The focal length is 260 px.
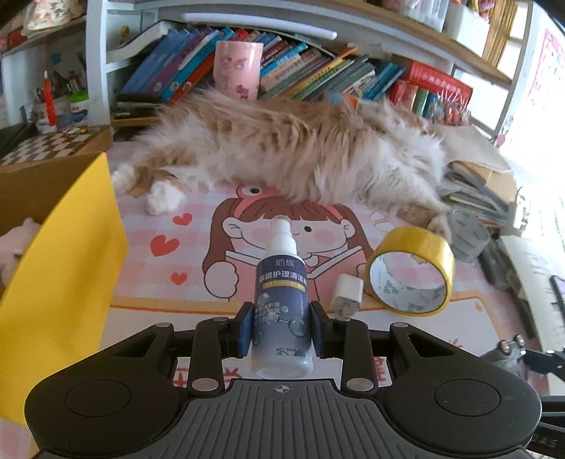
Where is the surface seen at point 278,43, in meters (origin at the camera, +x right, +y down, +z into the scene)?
(-0.012, -0.400, 0.417)

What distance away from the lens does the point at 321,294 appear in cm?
25.7

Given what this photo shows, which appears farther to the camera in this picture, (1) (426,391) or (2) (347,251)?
(2) (347,251)

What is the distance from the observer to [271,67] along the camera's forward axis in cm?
45.2

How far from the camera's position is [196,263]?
0.851 ft

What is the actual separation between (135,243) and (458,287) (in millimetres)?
405

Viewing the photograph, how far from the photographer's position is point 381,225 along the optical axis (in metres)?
0.358

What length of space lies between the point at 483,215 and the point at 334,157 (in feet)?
1.077

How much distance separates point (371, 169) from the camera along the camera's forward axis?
34.7 centimetres

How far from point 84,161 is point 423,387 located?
265mm

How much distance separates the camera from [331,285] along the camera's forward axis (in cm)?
26.7

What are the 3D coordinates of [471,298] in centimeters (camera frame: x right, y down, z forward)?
(24.7, 7.3, 28.0)

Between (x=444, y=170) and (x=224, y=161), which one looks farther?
(x=444, y=170)

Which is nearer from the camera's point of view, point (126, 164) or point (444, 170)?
point (126, 164)

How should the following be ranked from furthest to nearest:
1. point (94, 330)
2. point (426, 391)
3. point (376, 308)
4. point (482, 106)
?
point (482, 106) > point (376, 308) > point (94, 330) > point (426, 391)

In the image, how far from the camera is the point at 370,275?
257 millimetres

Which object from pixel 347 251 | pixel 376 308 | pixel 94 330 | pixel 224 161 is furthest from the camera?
pixel 224 161

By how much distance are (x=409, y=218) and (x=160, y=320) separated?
363 millimetres

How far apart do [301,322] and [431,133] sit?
44.2 centimetres

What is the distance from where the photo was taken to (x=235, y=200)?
13.55 inches

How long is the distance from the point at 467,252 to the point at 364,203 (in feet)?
0.584

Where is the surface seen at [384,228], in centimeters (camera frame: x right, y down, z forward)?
(14.0, -2.0, 35.3)

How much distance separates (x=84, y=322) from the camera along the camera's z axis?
15.4cm
